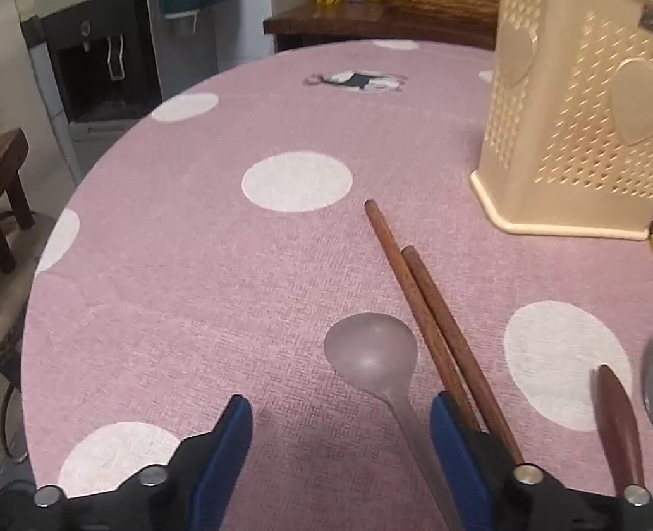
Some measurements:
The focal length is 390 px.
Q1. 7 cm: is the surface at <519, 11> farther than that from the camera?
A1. Yes

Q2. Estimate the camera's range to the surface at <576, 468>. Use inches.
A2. 4.4 in

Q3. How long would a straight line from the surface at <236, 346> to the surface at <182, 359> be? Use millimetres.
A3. 25 mm

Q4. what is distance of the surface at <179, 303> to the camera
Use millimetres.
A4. 177 mm

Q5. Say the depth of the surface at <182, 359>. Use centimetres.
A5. 15.5 cm

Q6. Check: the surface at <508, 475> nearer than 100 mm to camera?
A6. Yes

